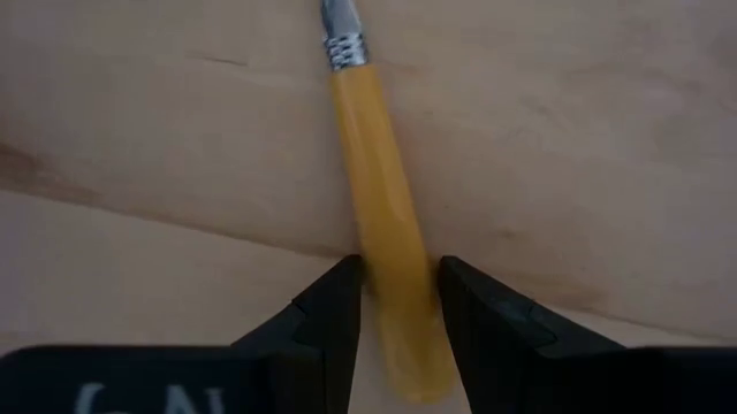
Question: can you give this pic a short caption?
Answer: gripper reaching for a yellow-handled tool

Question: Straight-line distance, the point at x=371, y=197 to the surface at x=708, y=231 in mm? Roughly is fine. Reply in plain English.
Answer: They're about 98 mm apart.

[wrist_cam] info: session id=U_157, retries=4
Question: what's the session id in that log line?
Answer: the session id is U_157.

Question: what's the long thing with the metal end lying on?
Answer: it's lying on a wooden surface.

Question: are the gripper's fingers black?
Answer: yes, both of the gripper's fingers are black.

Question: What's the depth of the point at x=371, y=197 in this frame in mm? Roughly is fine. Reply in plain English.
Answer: It's about 101 mm away.

